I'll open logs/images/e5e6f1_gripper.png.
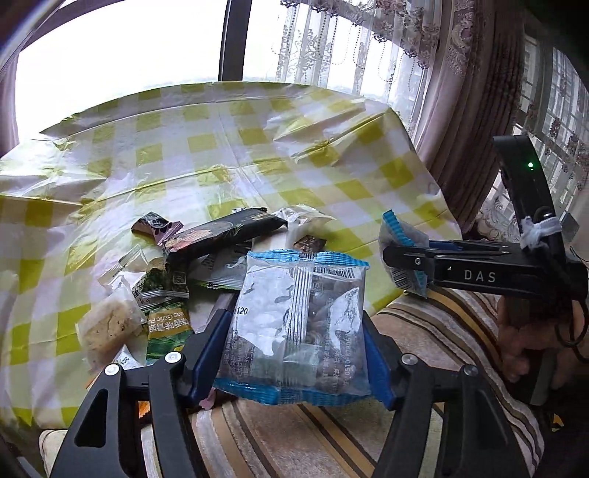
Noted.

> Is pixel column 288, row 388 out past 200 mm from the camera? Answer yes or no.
no
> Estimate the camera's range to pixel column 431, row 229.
Pixel column 431, row 229 sits about 343 mm away.
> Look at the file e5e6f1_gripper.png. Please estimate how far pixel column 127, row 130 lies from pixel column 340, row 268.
About 527 mm, straight-line.
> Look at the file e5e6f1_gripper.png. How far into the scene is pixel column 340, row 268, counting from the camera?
Looks like 111 mm.
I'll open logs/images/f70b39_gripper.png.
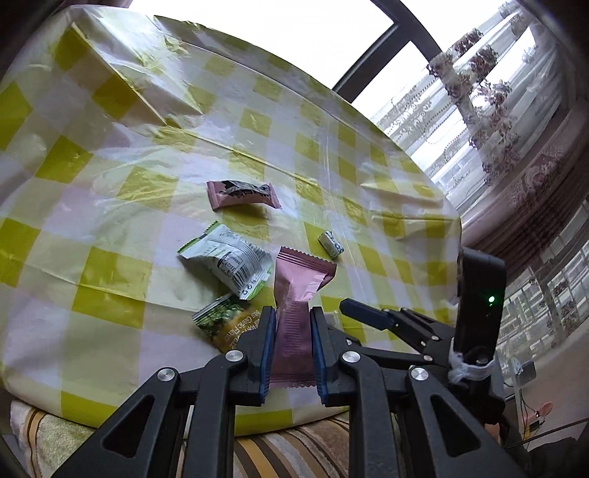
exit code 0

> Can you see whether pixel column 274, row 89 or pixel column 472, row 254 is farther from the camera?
Pixel column 274, row 89.
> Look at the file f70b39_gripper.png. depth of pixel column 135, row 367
Close to 106 mm.
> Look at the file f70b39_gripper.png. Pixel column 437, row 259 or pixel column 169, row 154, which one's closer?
Pixel column 169, row 154, it seems.
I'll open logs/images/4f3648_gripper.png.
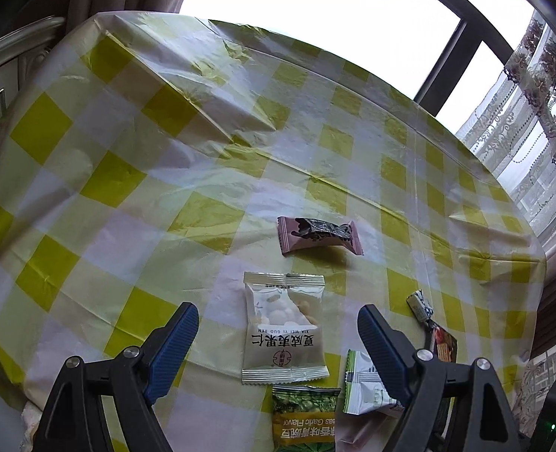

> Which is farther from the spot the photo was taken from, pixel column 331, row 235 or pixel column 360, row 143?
My answer is pixel column 360, row 143.
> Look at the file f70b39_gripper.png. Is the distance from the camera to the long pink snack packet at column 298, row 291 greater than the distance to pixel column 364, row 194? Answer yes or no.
no
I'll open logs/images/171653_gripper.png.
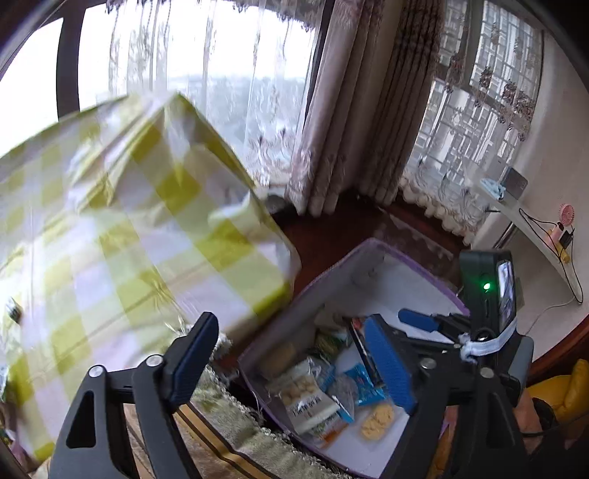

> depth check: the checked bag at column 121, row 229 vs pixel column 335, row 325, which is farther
Pixel column 335, row 325 lies farther out.
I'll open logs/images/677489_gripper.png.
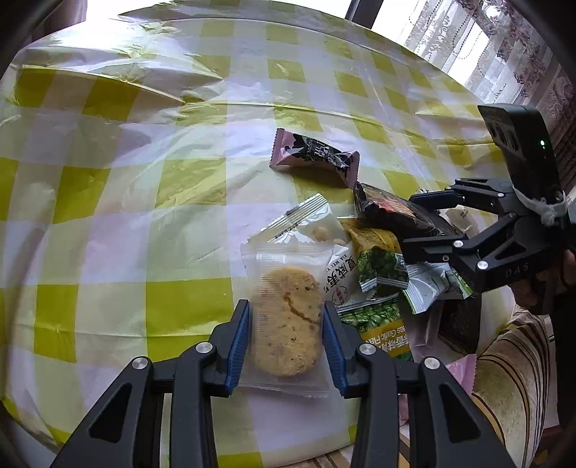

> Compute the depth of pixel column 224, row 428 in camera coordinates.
It's roughly 90 mm from the lens.
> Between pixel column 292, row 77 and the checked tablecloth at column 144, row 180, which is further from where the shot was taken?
Pixel column 292, row 77 is further.
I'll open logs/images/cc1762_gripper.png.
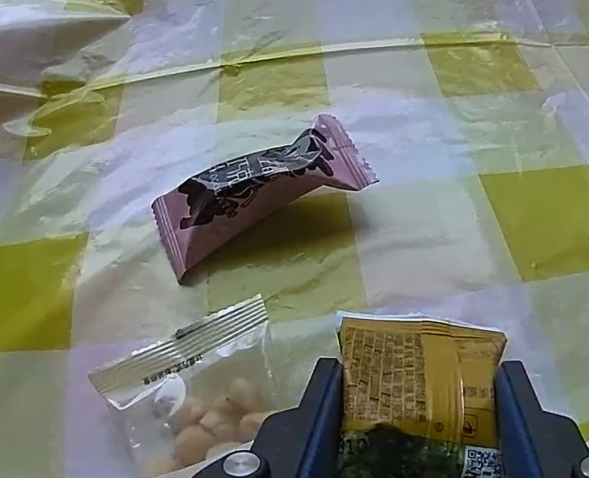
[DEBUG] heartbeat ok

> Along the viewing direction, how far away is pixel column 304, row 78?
Roughly 244 mm.
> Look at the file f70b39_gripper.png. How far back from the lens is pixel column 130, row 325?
About 118 mm.
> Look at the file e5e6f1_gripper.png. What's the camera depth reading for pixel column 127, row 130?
Around 345 mm.
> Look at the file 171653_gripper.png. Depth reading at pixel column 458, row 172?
1169 mm or so.
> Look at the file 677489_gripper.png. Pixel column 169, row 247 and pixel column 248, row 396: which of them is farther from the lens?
Pixel column 169, row 247, I'd say.
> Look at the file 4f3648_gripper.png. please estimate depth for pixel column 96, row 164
179 mm.
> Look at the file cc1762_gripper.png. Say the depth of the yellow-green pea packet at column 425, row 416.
Depth: 99 mm.
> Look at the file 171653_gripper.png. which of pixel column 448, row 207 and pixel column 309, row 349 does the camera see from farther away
I'd go with pixel column 448, row 207.
